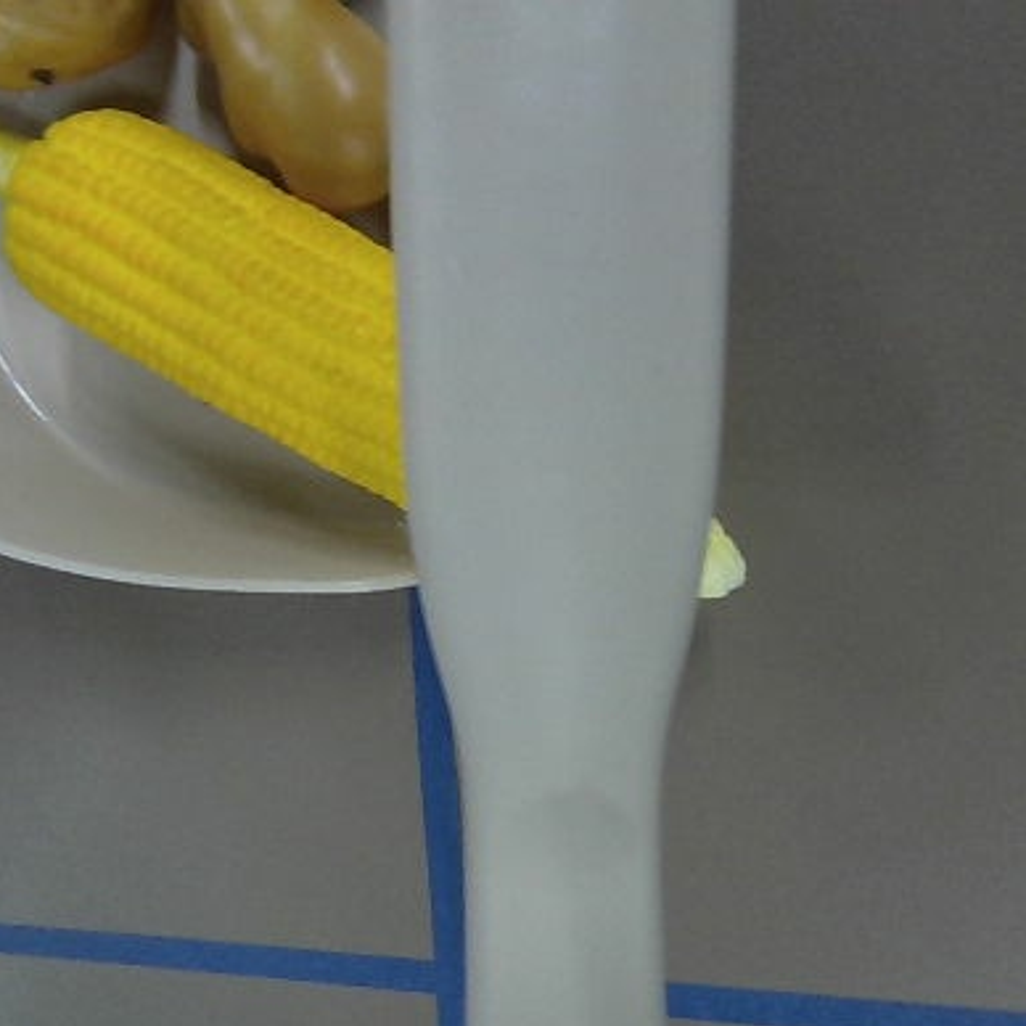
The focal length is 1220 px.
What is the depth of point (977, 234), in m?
0.26
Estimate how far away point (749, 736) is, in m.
0.30
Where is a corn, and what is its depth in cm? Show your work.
Location: (144, 236)
Opposite edges: (147, 366), (254, 175)
Size in the image = √((254 − 147)² + (366 − 175)²) = 219 px
True size ≈ 4.8 cm
Depth = focal length × true size ÷ size in the image = 1220 × 4.8 ÷ 219 = 26.7 cm
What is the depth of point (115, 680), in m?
0.35
